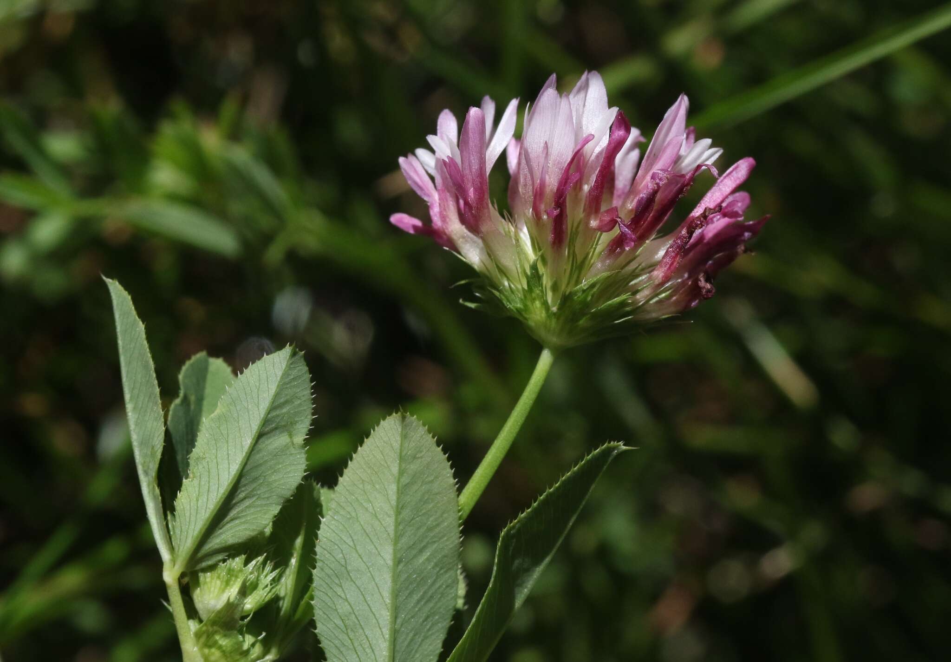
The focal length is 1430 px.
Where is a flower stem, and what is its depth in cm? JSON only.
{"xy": [505, 435], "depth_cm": 9.6}
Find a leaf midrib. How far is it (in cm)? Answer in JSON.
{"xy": [235, 475], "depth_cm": 9.6}
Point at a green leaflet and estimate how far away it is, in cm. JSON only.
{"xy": [141, 408], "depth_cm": 9.8}
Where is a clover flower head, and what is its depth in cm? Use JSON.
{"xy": [581, 211], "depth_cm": 11.1}
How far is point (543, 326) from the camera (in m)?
0.11
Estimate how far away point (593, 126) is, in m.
0.11
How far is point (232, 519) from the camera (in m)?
0.10
